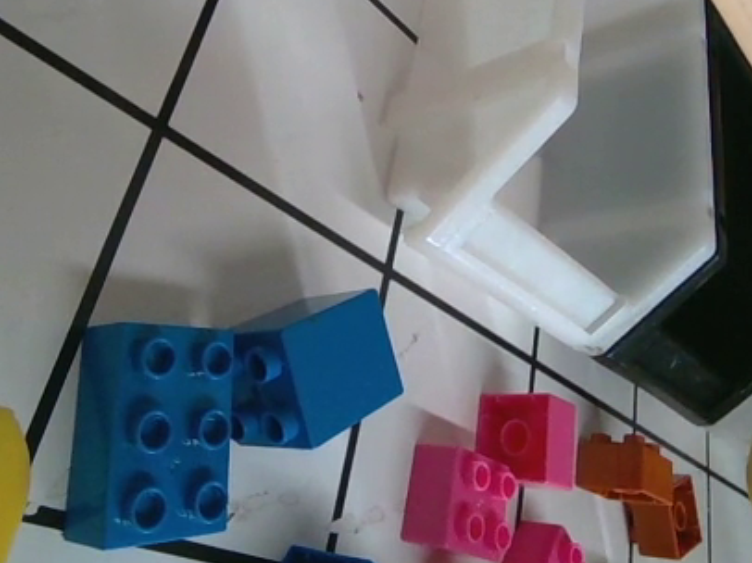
<question>How wide does the blue lego at [149, 467] measure? Measure in centimeters.</question>
<answer>3.5</answer>
<question>How wide is the pink brick at [462, 491], so I know how far to open the claw? Measure in centimeters.</question>
<answer>3.6</answer>
<question>Please tell me the depth of the pink brick at [462, 491] as seen from the camera. Measure in centimeters.</question>
<answer>24.0</answer>
